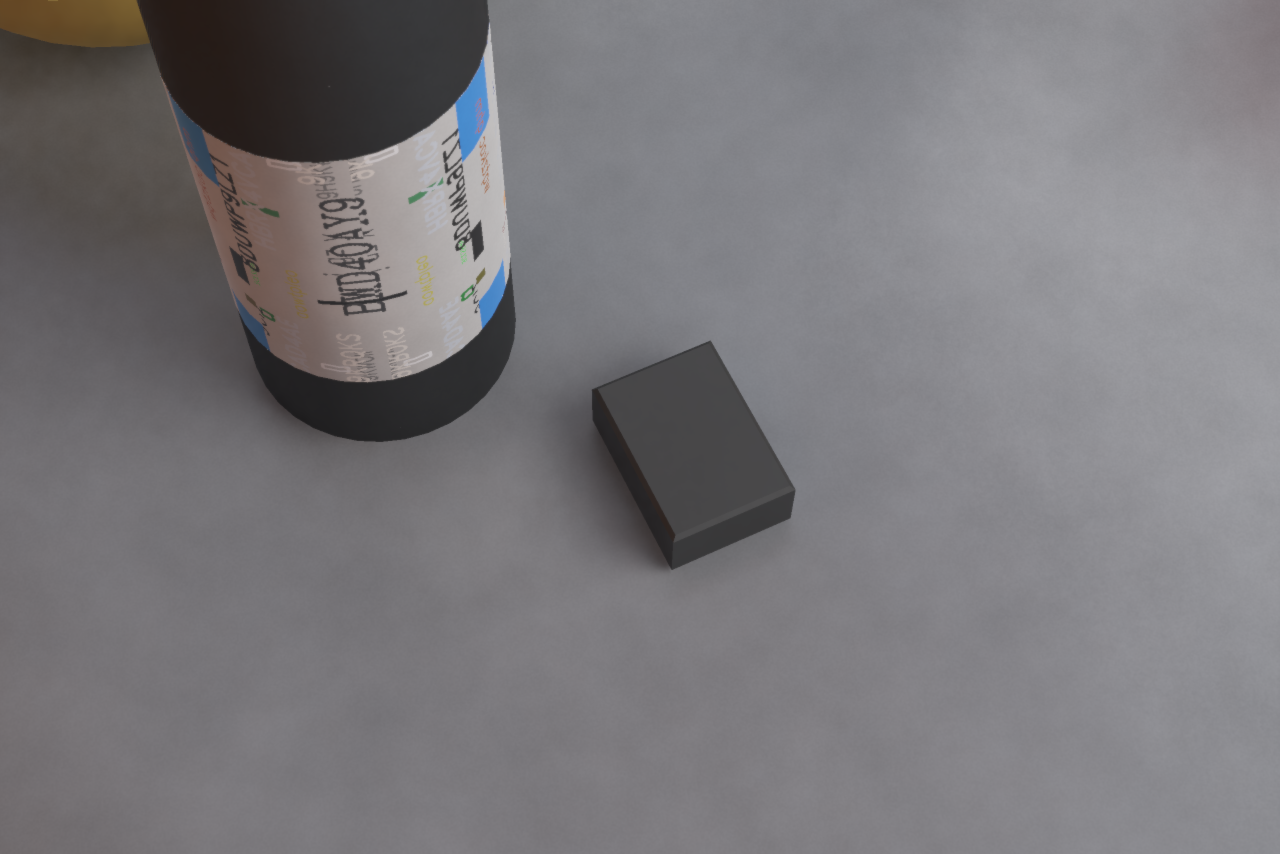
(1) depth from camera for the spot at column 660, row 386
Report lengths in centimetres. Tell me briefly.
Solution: Roughly 63 centimeters.
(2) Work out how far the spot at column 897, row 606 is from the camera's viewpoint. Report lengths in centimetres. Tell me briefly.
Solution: 62 centimeters or so.
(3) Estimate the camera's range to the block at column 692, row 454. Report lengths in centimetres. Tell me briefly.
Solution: I'd say 62 centimeters.
